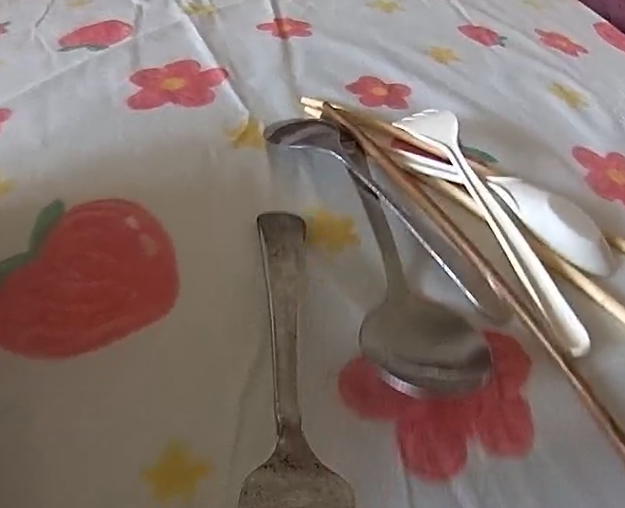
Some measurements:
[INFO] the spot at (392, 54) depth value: 33.8 cm
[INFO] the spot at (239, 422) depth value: 16.4 cm
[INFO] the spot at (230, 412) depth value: 16.6 cm
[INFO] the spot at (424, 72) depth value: 32.7 cm
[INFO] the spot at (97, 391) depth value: 16.7 cm
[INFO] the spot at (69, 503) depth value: 14.1 cm
